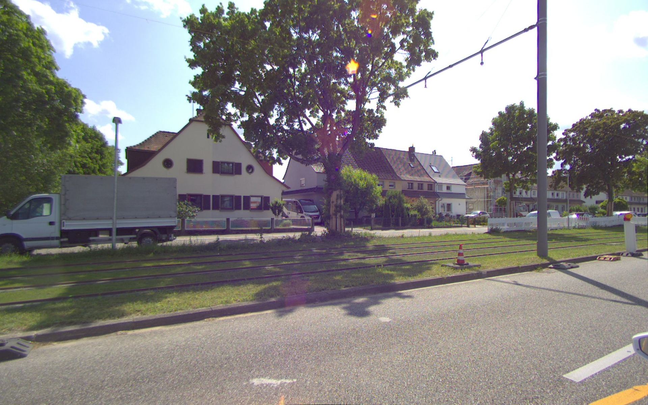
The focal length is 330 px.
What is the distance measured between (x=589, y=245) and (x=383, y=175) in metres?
29.7

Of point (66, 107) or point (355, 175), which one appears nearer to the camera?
point (66, 107)

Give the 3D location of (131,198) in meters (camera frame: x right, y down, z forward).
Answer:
(-7.51, -0.22, 12.80)

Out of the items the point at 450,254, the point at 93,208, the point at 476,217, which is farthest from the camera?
the point at 476,217

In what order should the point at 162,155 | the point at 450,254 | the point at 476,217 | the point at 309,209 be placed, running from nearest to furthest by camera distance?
the point at 450,254 < the point at 162,155 < the point at 309,209 < the point at 476,217

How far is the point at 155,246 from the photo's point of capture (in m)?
11.6

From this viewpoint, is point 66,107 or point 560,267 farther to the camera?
point 66,107

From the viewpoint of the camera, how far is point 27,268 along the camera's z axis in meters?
8.60

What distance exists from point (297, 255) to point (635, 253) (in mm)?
11936

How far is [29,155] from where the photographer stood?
16989mm

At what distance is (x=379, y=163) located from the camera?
44843 millimetres

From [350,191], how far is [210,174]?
13.8 metres

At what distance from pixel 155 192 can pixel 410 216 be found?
962 inches

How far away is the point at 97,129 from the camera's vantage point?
130 ft

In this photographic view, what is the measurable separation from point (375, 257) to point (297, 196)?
27556 mm

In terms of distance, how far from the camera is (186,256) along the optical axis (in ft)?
35.1

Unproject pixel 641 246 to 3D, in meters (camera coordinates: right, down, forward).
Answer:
(12.97, 1.64, 13.70)

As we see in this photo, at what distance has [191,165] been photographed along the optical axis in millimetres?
26991

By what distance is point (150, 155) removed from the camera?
25.2 metres

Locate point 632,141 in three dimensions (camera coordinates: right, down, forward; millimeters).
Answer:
(31326, -6256, 33973)

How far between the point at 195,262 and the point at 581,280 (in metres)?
9.63

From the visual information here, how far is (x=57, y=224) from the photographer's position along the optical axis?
11.7 m

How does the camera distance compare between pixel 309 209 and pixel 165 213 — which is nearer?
pixel 165 213
